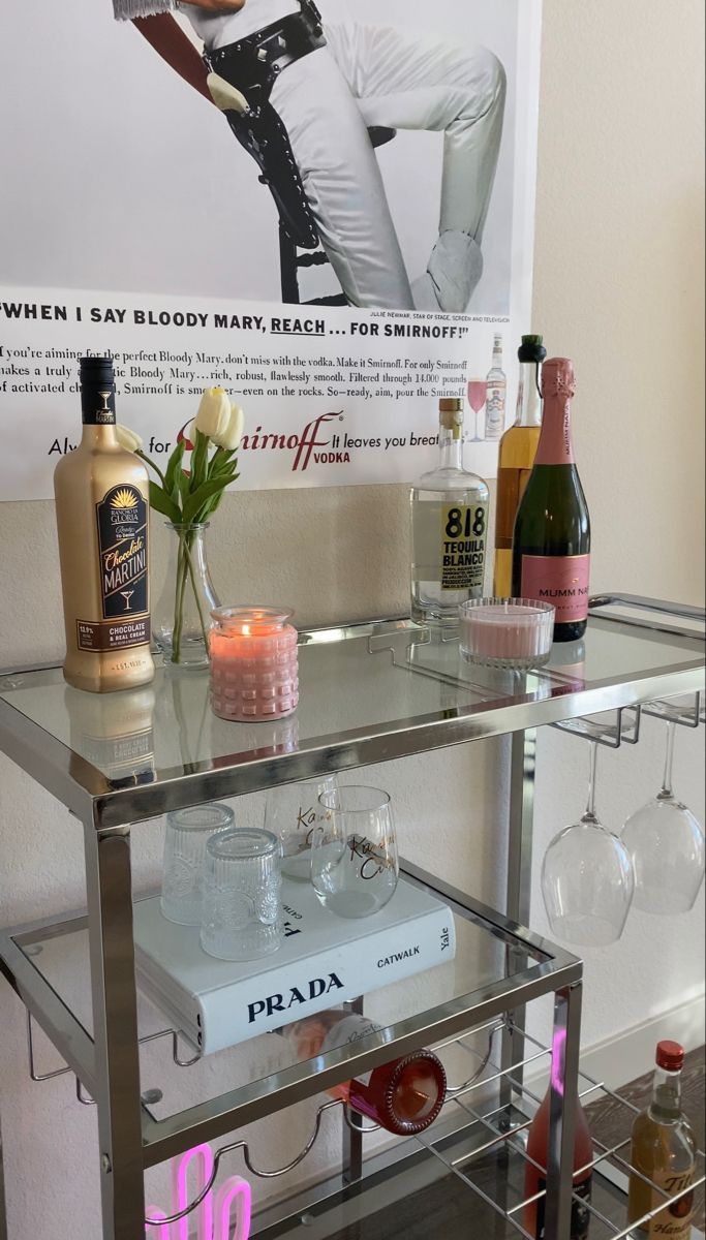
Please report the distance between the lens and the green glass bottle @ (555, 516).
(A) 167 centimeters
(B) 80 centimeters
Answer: (A)
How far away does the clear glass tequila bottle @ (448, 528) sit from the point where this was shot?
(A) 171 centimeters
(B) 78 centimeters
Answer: (A)
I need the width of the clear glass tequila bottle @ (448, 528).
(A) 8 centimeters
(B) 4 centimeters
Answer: (A)
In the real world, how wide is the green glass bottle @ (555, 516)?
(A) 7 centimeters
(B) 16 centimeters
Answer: (A)
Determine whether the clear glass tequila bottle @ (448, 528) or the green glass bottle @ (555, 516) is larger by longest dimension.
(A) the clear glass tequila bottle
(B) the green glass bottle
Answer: (B)
